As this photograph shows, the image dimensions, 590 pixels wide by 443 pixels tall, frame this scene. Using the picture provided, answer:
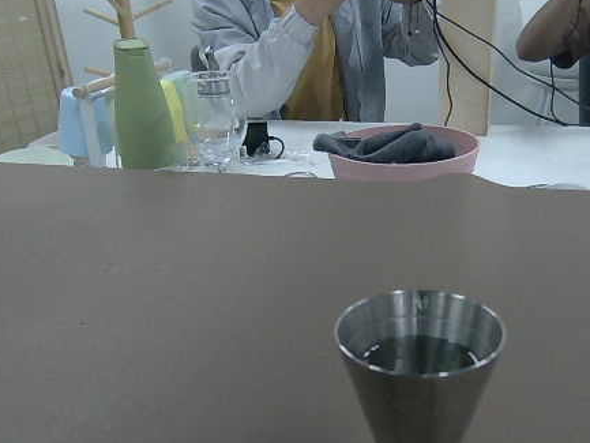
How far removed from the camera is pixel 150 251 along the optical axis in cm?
53.0

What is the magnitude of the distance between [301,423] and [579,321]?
0.19 meters

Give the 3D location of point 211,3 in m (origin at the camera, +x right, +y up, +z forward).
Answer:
(-0.167, 0.444, 1.352)

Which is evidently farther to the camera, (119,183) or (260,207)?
(119,183)

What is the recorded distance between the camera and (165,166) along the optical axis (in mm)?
819

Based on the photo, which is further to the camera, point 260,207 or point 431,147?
point 431,147

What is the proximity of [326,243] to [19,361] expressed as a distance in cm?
23.9

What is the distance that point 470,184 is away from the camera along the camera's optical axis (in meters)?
0.61

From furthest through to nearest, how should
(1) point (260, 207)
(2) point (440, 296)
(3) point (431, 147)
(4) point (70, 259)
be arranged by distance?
(3) point (431, 147)
(1) point (260, 207)
(4) point (70, 259)
(2) point (440, 296)

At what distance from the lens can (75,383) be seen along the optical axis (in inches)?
14.29

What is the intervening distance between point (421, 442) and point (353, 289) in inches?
10.83

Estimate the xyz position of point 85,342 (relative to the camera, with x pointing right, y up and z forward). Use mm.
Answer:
(-130, -76, 404)

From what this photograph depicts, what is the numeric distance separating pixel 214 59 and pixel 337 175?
25.46 inches

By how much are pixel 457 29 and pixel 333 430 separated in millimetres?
982

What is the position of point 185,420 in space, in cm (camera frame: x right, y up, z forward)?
(-5.6, -10.2, 32.3)

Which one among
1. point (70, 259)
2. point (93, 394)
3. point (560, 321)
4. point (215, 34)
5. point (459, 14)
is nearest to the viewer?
point (93, 394)

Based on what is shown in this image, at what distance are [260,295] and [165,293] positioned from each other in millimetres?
69

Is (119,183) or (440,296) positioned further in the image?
(119,183)

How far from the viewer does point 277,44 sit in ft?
3.95

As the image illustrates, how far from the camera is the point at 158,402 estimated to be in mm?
339

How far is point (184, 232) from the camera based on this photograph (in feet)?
1.85

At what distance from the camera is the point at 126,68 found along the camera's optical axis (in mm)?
773

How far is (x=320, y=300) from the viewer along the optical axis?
0.43 metres
